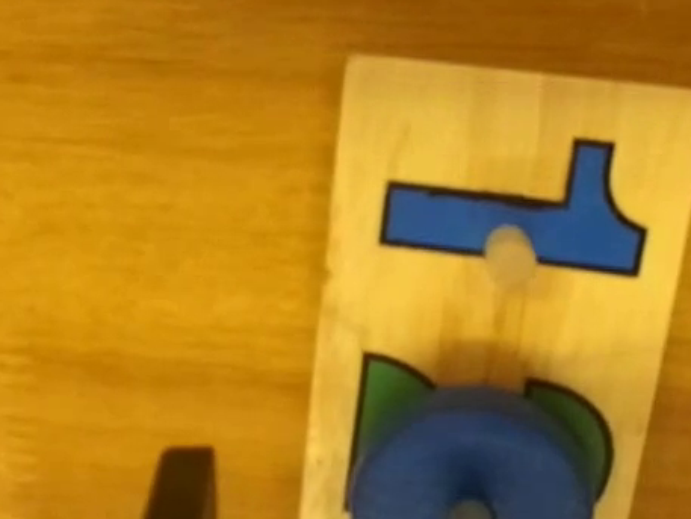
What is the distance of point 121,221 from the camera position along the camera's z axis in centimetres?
18.6

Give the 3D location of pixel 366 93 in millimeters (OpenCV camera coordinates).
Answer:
(3, -25, 173)

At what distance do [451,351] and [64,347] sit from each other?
0.067 meters

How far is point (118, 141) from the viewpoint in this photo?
0.599 ft

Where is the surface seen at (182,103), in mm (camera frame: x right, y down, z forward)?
(-26, -25, 180)

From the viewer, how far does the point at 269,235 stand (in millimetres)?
184

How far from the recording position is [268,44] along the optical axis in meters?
0.177

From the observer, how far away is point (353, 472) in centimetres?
18.8

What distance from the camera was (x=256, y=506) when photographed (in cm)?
19.5

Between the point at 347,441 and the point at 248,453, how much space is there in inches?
0.73

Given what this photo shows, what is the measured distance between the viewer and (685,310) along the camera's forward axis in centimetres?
18.1

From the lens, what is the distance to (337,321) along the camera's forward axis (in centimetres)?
18.2

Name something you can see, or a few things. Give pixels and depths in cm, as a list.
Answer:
- wooden holder (632, 211): 17.4 cm

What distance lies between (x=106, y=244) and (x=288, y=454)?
4.8 cm

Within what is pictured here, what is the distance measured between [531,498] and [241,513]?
0.177 ft
